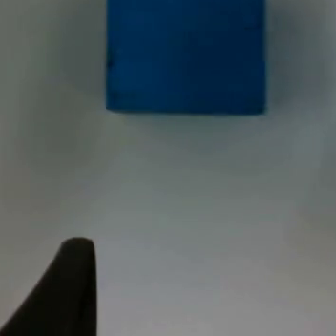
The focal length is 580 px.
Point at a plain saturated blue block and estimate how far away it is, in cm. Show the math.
Position in the image: (187, 35)
Edges: (107, 33), (264, 36)
Size in the image = √((264 - 107)² + (36 - 33)²) = 157 px
Physical size ≈ 4.8 cm
Depth = focal length · physical size / size in the image = 580 · 4.8 / 157 = 17.7 cm
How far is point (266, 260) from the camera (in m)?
0.22
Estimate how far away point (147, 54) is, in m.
0.18
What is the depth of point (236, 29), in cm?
17.9
